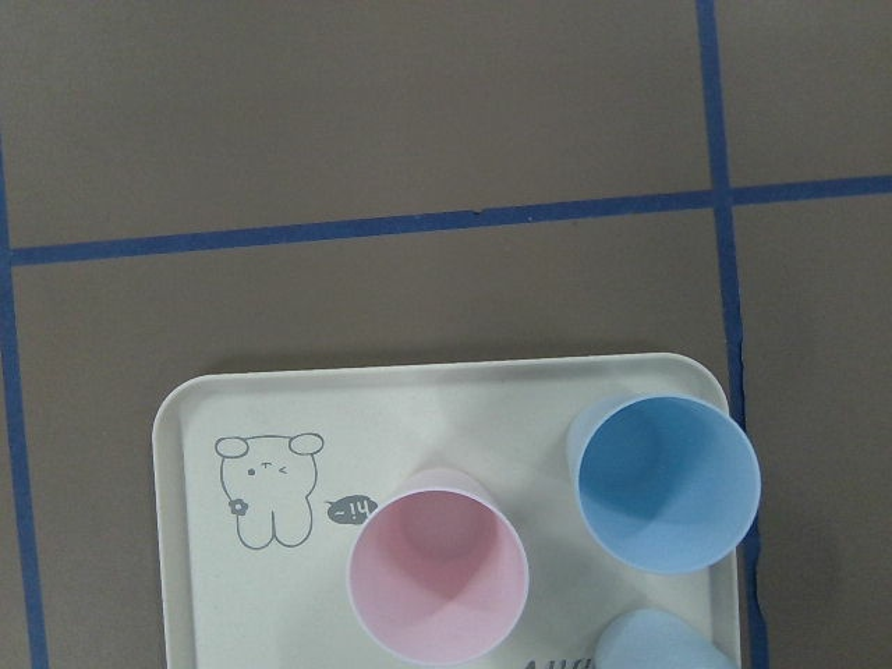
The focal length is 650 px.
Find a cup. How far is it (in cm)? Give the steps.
Location: (438, 572)
Endpoints: (375, 640), (501, 513)
Apparent size = sqrt((501 - 375)^2 + (640 - 513)^2) = 179 px
Physical size: about 8.8 cm
Distance from the camera = focal length * physical size / apparent size = 650 * 8.8 / 179 = 32.0 cm
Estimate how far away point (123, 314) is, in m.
0.36
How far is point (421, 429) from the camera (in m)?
0.35
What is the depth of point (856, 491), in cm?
35.2
